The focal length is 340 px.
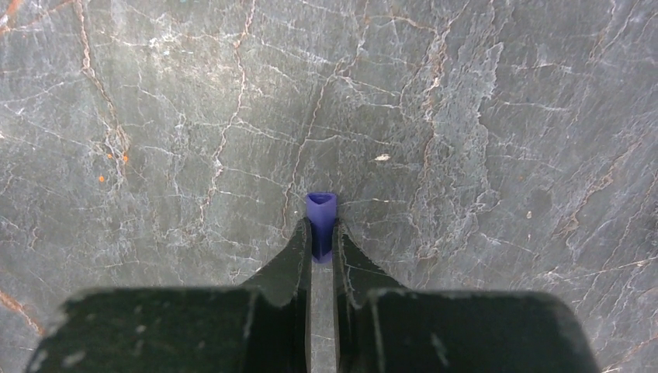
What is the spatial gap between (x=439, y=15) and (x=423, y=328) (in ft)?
0.390

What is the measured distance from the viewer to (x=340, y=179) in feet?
0.473

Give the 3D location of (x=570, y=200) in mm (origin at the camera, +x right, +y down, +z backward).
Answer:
(110, 6, -150)

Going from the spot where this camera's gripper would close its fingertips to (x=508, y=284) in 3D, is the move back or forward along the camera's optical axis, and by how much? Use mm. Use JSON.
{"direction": "forward", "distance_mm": 19}

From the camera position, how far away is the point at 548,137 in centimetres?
13.8

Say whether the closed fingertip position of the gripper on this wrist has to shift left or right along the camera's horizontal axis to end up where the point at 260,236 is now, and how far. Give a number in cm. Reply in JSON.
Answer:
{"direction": "left", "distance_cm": 2.9}

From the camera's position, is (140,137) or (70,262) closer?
(140,137)

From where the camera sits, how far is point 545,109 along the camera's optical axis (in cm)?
13.3

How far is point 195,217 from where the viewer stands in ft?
0.492

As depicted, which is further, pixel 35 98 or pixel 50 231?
pixel 50 231

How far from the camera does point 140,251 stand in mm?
157

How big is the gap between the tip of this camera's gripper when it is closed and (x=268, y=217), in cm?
2.5

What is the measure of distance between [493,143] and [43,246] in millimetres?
207

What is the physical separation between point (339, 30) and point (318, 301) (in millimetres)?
94

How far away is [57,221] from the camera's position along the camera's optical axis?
150mm

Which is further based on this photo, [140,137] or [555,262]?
[555,262]

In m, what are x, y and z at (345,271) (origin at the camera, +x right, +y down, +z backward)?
(0.005, 0.022, -0.089)

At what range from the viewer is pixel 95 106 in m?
0.130

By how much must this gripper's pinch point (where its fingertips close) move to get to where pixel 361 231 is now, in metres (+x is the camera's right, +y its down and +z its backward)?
(0.017, 0.003, -0.005)

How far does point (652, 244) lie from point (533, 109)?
98 mm

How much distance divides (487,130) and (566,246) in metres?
0.075

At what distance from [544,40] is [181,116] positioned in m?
0.141

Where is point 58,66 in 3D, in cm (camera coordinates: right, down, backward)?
(-10.0, -4.5, -12.4)

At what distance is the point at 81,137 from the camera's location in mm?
135

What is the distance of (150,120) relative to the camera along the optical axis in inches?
5.21
